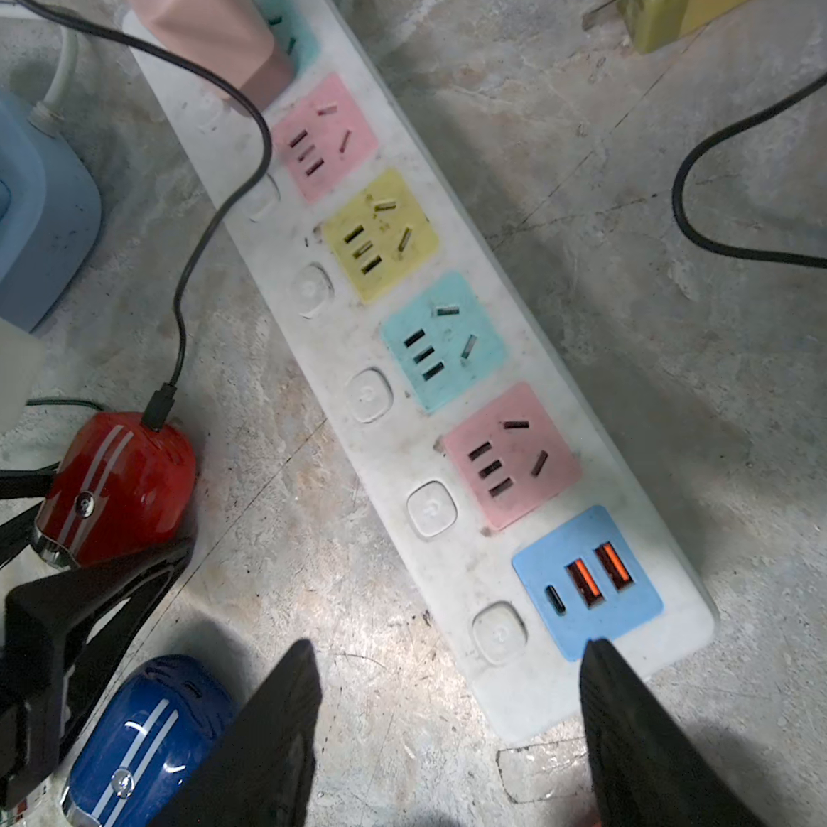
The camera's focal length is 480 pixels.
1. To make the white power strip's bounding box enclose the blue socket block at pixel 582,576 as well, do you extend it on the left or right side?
Right.
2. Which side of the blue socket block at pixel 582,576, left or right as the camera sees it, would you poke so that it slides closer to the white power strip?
Right.
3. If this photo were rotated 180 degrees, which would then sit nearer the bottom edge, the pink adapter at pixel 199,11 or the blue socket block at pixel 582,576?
The pink adapter.
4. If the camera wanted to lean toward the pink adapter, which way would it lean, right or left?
Left.
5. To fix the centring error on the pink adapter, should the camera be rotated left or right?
Left.
